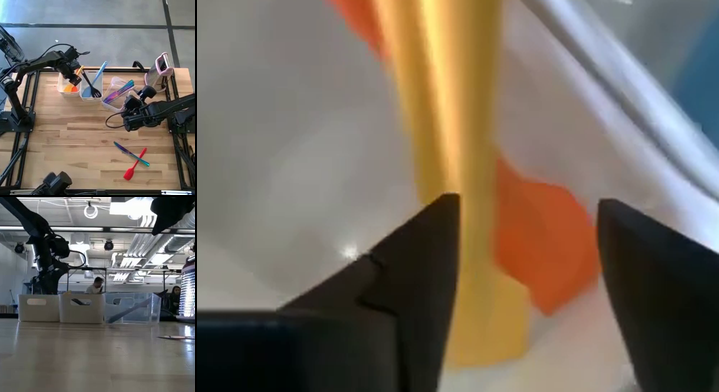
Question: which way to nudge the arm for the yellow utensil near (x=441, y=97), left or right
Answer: left

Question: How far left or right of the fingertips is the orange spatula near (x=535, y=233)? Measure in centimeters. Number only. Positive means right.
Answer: +0.8

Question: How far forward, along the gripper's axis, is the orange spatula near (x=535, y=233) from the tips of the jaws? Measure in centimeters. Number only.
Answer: 5.5

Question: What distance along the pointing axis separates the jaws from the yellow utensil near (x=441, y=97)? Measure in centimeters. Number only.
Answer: 1.3

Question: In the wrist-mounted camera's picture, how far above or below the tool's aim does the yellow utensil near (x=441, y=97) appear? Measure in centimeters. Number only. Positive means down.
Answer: -2.7

